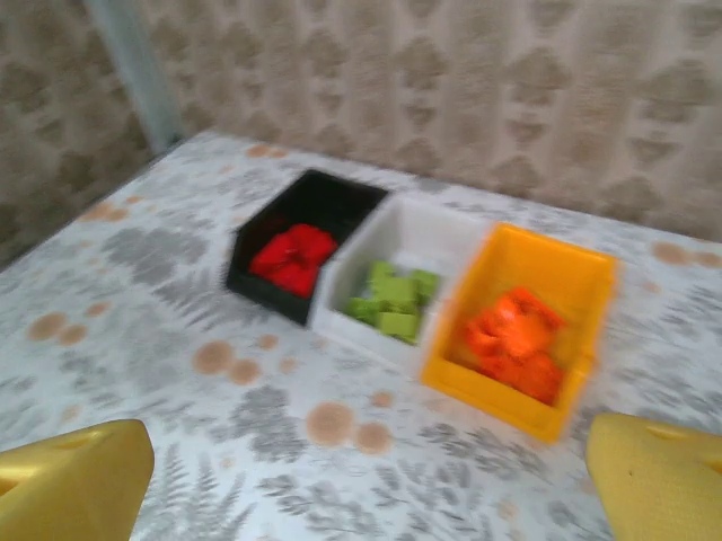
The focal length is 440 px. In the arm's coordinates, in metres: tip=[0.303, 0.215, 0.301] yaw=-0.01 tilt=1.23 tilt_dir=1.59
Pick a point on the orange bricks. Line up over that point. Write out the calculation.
Orange bricks: pixel (513, 339)
Going straight down, the gripper lands: below the image
Gap right in the image ≈ 0.115 m
Gap up in the image ≈ 0.198 m
Image right, in the arm's axes = (cos(yaw), sin(yaw)) = (cos(-0.01), sin(-0.01)) = (1.000, -0.010)
Image up, in the arm's axes = (-sin(yaw), cos(yaw)) = (0.010, 1.000)
Move = gap right × image right + gap up × image up = 0.115 × (1.000, -0.010) + 0.198 × (0.010, 1.000) = (0.117, 0.197) m
Goal = tip + move = (0.303, 0.215) + (0.117, 0.197) = (0.420, 0.412) m
Distance to move = √(0.117² + 0.197²) = 0.229 m
Lined up to begin with (within 0.02 m)? 0.229 ≥ 0.02, so no
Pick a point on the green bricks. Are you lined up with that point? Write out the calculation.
Green bricks: pixel (389, 298)
Going straight down, the gripper lands: below the image
Gap right in the image ≈ 0.005 m
Gap up in the image ≈ 0.255 m
Image right, in the arm's axes = (cos(yaw), sin(yaw)) = (cos(-0.01), sin(-0.01)) = (1.000, -0.010)
Image up, in the arm's axes = (-sin(yaw), cos(yaw)) = (0.010, 1.000)
Move = gap right × image right + gap up × image up = 0.005 × (1.000, -0.010) + 0.255 × (0.010, 1.000) = (0.008, 0.255) m
Goal = tip + move = (0.303, 0.215) + (0.008, 0.255) = (0.311, 0.470) m
Distance to move = √(0.008² + 0.255²) = 0.255 m
Lined up (within 0.02 m)? 0.255 ≥ 0.02, so no
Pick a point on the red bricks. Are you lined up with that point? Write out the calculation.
Red bricks: pixel (291, 254)
Going straight down, the gripper lands: below the image
Gap right in the image ≈ -0.102 m
Gap up in the image ≈ 0.332 m
Image right, in the arm's axes = (cos(yaw), sin(yaw)) = (cos(-0.01), sin(-0.01)) = (1.000, -0.010)
Image up, in the arm's axes = (-sin(yaw), cos(yaw)) = (0.010, 1.000)
Move = gap right × image right + gap up × image up = -0.102 × (1.000, -0.010) + 0.332 × (0.010, 1.000) = (-0.099, 0.333) m
Goal = tip + move = (0.303, 0.215) + (-0.099, 0.333) = (0.204, 0.548) m
Distance to move = √((-0.099)² + 0.333²) = 0.347 m
Lined up (within 0.02 m)? 0.347 ≥ 0.02, so no
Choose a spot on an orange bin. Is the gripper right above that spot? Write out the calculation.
Orange bin: pixel (553, 265)
Going straight down, the gripper lands: below the image
Gap right in the image ≈ 0.169 m
Gap up in the image ≈ 0.271 m
Image right, in the arm's axes = (cos(yaw), sin(yaw)) = (cos(-0.01), sin(-0.01)) = (1.000, -0.010)
Image up, in the arm's axes = (-sin(yaw), cos(yaw)) = (0.010, 1.000)
Move = gap right × image right + gap up × image up = 0.169 × (1.000, -0.010) + 0.271 × (0.010, 1.000) = (0.172, 0.269) m
Goal = tip + move = (0.303, 0.215) + (0.172, 0.269) = (0.475, 0.484) m
Distance to move = √(0.172² + 0.269²) = 0.319 m
Lined up (within 0.02 m)? 0.319 ≥ 0.02, so no
